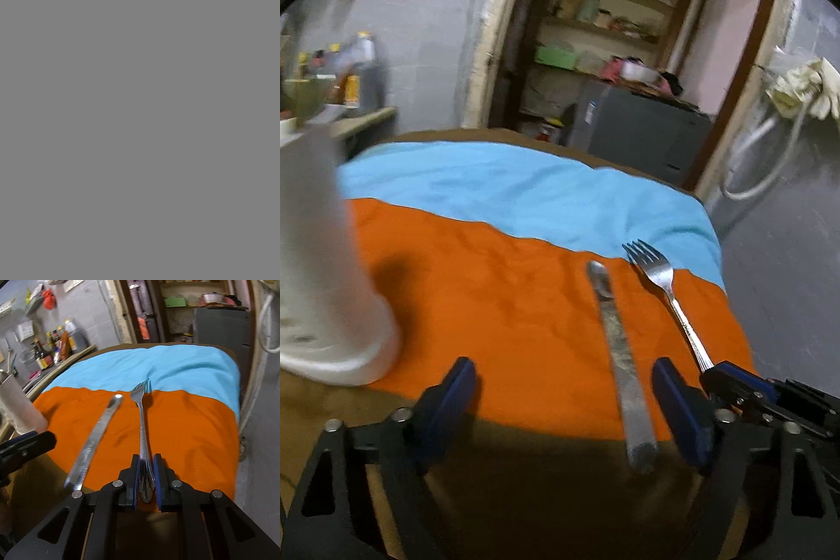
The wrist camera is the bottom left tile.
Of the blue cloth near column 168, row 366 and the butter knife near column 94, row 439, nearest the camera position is the butter knife.
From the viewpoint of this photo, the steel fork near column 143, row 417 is 0.16 m away.
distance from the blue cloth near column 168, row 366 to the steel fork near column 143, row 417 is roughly 0.12 m
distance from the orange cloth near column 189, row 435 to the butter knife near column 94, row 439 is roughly 0.11 m
